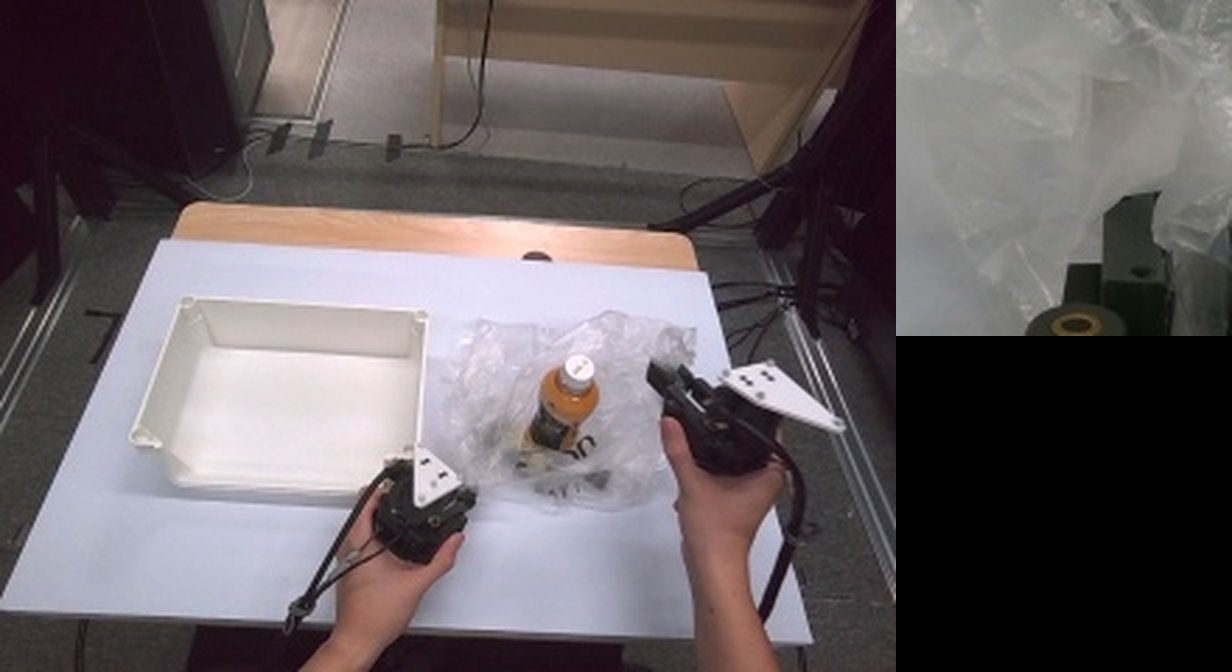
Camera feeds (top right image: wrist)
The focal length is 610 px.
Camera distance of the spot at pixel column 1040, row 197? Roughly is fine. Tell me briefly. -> Approximately 11 cm.
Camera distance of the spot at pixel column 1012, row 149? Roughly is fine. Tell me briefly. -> Approximately 11 cm.
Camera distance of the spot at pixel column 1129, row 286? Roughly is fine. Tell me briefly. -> Approximately 8 cm.
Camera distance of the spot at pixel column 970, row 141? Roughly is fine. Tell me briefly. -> Approximately 12 cm.
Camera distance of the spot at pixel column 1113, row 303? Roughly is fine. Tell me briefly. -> Approximately 8 cm.
